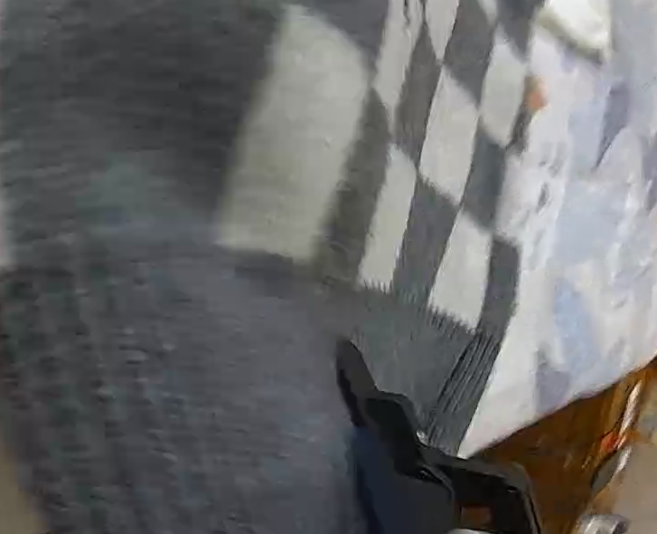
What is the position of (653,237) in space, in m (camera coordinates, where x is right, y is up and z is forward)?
(0.605, 0.062, 0.894)

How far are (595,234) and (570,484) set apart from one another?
700mm

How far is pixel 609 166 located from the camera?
2.174 ft

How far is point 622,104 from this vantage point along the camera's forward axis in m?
0.674

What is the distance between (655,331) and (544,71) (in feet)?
2.469

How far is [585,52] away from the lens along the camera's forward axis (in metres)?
0.543

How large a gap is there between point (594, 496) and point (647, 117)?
83.5 centimetres

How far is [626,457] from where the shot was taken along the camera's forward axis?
118.7 centimetres

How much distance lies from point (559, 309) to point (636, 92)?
39.3 cm

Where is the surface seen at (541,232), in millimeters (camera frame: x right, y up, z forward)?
(216, 37, 529)

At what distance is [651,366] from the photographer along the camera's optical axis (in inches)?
45.17

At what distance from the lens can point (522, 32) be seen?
1.421 feet

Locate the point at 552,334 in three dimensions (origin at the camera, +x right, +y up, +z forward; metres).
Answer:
(0.265, -0.075, 0.610)

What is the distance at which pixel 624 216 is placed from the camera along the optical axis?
746mm

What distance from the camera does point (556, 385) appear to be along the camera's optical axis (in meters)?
0.669

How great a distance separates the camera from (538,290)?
1.803 feet
